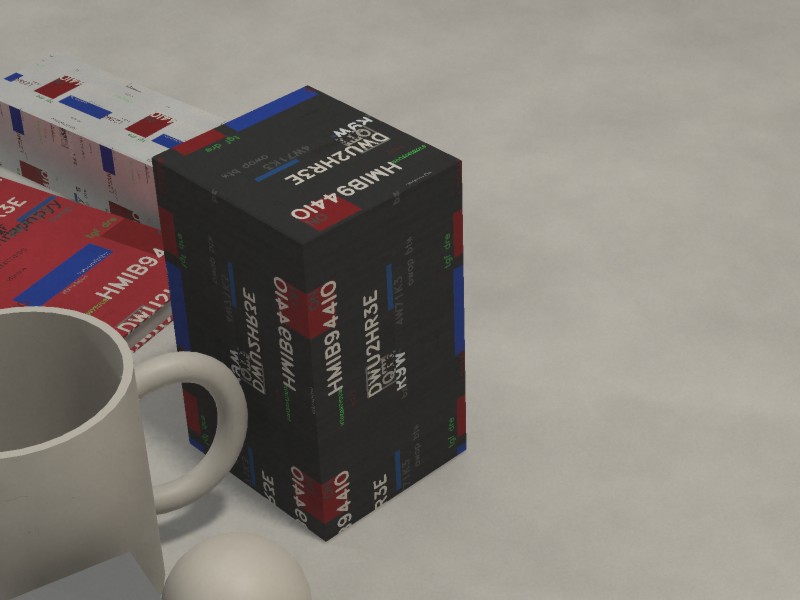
What's the z-distance of the box at (321,300) from the camera in inches? Just the number.
21.2
the mug at (100,462) vs pixel (207,352), which is further away
pixel (207,352)
Find which of pixel (157,467) and pixel (125,361) lies farther from the camera.
pixel (157,467)
In this picture, how far from the camera is pixel (288,361) in inches? Just the number.
22.0
Which has the lower depth value, pixel (355,311) or pixel (103,227)?
pixel (355,311)
